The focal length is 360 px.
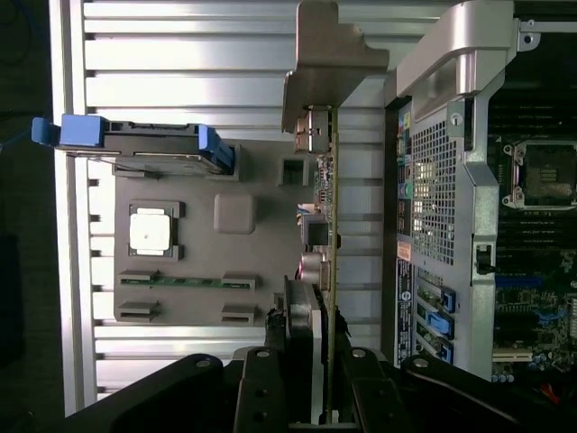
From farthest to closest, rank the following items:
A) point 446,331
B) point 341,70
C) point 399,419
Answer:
point 446,331 > point 341,70 > point 399,419

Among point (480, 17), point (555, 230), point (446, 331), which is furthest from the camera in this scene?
point (555, 230)

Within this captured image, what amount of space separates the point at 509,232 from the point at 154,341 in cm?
41.6

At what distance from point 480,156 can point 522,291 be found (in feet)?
0.75

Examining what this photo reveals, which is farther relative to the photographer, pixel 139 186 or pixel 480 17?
pixel 139 186

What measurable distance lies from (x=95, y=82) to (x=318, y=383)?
0.41 m

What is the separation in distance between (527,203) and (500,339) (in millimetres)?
154

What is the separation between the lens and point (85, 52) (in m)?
0.39

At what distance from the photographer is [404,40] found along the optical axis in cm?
39.0

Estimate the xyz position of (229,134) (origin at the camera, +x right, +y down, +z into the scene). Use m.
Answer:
(-0.065, -0.096, 0.395)

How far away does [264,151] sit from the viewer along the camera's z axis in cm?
39.0

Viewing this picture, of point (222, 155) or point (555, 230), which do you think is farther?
point (555, 230)

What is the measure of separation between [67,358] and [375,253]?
0.37 metres

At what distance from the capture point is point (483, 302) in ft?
0.78

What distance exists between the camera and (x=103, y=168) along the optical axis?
0.40 meters

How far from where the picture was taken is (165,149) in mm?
241

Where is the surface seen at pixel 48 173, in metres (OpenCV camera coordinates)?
(-0.897, -0.176, 1.316)

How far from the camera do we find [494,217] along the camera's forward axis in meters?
0.23

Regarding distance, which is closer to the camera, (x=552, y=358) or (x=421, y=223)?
(x=421, y=223)

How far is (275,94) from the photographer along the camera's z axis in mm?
393

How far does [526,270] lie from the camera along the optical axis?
0.39m

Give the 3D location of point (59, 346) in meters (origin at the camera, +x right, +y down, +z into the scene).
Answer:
(-0.874, 0.484, 1.347)

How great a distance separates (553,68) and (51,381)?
1.73 metres
